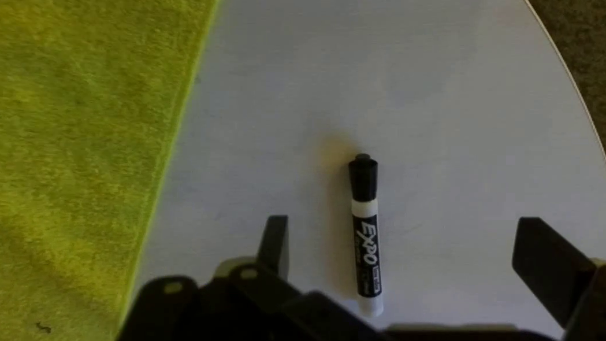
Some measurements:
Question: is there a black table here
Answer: Nope.

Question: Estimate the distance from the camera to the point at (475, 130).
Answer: 10.8 inches.

